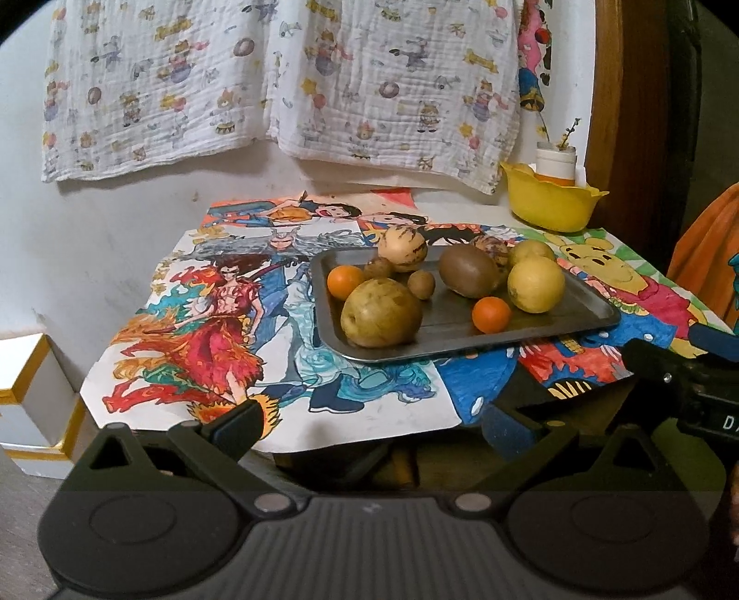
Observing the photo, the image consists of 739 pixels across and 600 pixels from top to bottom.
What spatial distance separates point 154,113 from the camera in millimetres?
433

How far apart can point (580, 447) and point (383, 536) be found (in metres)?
0.065

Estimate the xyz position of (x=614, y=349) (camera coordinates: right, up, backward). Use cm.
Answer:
(22.8, -2.8, -26.4)

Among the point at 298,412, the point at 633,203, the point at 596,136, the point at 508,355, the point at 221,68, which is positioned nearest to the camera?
the point at 298,412

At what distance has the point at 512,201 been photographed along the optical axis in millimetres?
590

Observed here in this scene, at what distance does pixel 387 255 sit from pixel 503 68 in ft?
1.591

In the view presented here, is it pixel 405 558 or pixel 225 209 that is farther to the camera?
pixel 225 209

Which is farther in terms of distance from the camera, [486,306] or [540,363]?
[486,306]

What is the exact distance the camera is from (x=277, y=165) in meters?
0.562

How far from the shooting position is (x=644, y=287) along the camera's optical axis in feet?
1.312

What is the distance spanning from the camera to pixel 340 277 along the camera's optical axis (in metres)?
0.301

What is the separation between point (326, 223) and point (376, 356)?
13.39 inches

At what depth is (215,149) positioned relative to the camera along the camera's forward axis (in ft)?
1.589

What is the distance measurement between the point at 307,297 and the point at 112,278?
1.905 ft

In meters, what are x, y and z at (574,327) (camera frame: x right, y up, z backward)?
(0.180, -0.007, -0.267)

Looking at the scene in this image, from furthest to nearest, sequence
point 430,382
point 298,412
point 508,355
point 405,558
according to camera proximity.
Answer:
1. point 508,355
2. point 430,382
3. point 298,412
4. point 405,558

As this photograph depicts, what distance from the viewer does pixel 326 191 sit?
60.5cm

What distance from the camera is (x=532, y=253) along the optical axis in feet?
1.083

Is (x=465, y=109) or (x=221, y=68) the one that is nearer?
(x=221, y=68)

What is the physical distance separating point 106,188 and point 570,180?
2.919ft

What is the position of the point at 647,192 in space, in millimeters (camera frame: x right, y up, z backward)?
(646, 299, -567)

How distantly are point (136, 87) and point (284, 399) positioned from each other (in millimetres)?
620

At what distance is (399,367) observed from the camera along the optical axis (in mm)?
241
